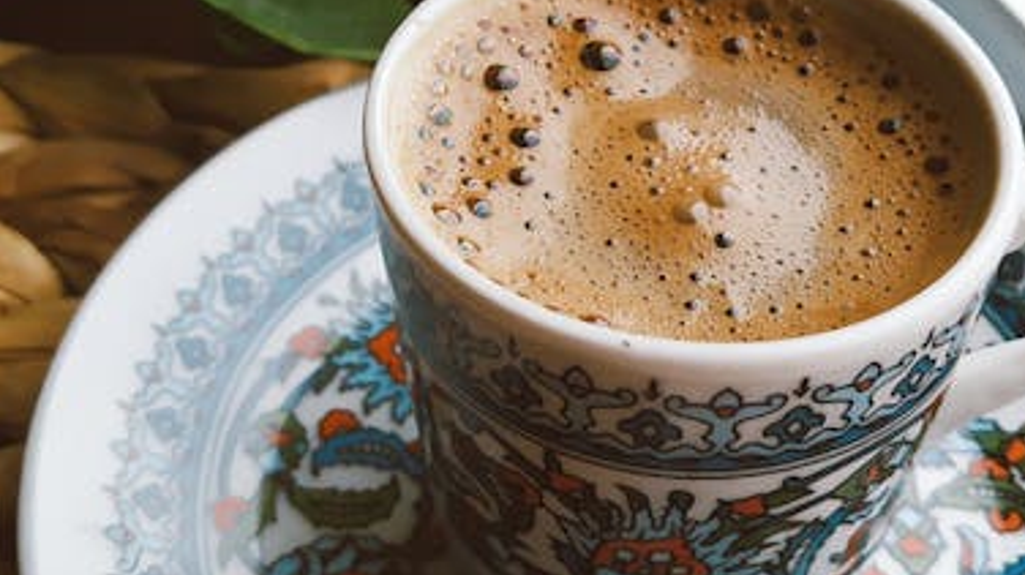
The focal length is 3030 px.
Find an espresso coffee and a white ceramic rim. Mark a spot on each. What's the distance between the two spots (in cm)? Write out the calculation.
Espresso coffee: pixel (696, 145), depth ≈ 31.2 cm
White ceramic rim: pixel (704, 350), depth ≈ 27.6 cm
Offset in the image plane ≈ 1.8 cm
Depth offset = 31.2 − 27.6 = 3.6 cm
Distance = √(offset in the image plane² + depth offset²) = √(1.8² + 3.6²) = 4.0 cm
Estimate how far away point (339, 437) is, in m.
0.34
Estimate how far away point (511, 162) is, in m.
0.31
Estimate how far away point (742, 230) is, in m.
0.30
